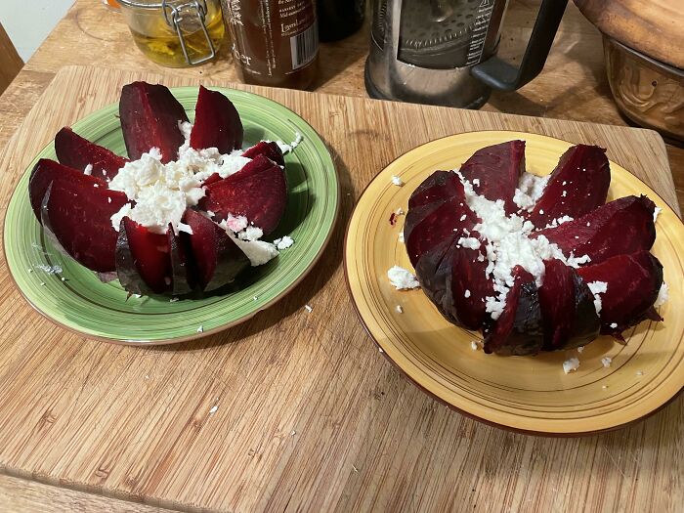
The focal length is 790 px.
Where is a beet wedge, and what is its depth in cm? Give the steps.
Pixel: (608, 230)
Endpoints: (534, 235), (652, 220)
Size in pixels = sqrt((652 - 534)^2 + (235 - 220)^2) = 119 px
Actual size: about 7.1 cm
Depth = focal length * actual size / size in pixels = 790 * 7.1 / 119 = 47.1 cm
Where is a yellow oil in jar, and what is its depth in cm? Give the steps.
Pixel: (169, 39)
Endpoints: (133, 39), (223, 35)
Size in pixels = sqrt((223 - 133)^2 + (39 - 35)^2) = 90 px
Actual size: about 8.2 cm
Depth = focal length * actual size / size in pixels = 790 * 8.2 / 90 = 72.0 cm
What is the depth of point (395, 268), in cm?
50.4
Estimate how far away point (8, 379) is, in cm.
49.9
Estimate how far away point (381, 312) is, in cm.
48.3
